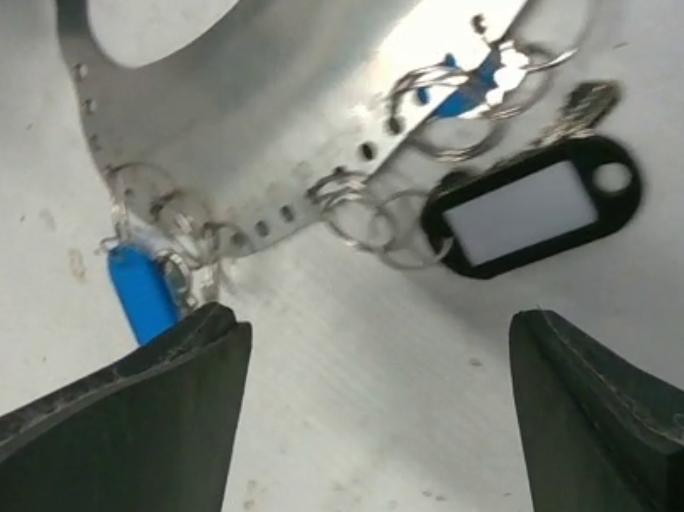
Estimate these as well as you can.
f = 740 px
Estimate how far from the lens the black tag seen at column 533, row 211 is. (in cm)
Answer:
15.3
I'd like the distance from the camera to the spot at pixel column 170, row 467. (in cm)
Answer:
9.9
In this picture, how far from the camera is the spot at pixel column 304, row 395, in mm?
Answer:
209
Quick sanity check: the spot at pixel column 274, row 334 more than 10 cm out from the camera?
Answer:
Yep
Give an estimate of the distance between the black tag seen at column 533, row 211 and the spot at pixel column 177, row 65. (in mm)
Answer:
96
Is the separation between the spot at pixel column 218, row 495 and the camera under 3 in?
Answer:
Nope
